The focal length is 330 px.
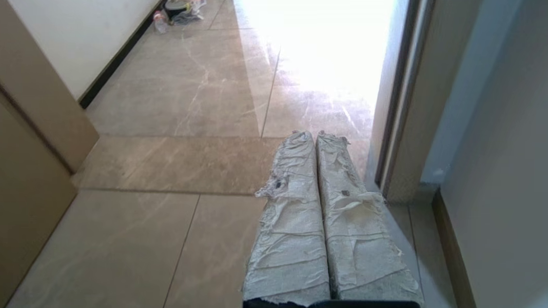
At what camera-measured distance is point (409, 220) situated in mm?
874

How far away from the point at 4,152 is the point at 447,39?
3.302 ft

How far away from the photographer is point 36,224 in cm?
89.7

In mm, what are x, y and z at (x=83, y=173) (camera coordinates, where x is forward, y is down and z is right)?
(1108, 65, -630)

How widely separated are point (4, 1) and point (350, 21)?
1.38m

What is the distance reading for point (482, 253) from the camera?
64.1 cm

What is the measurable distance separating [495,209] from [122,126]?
1.21 meters

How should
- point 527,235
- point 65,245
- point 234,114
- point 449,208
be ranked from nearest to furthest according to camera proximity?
point 527,235
point 449,208
point 65,245
point 234,114

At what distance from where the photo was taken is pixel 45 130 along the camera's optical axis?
0.96 metres

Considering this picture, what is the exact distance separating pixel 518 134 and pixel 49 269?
3.629ft

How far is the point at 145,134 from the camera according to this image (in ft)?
4.00

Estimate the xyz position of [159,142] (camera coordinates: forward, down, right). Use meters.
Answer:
(1.180, -0.039, -0.403)

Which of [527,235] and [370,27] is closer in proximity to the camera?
[527,235]

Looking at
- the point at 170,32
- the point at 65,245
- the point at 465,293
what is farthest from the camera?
the point at 170,32

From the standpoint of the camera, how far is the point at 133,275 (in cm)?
84.0

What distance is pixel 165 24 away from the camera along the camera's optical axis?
1.80 m

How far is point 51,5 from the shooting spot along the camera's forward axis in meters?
1.21

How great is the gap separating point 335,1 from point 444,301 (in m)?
1.65

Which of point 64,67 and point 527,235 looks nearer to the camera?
point 527,235

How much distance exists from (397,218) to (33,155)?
99.1cm

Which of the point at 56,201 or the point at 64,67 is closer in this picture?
the point at 56,201

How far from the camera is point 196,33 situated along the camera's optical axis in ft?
5.72

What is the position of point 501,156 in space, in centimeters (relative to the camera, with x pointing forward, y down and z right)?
(57.5, 0.5, 40.6)
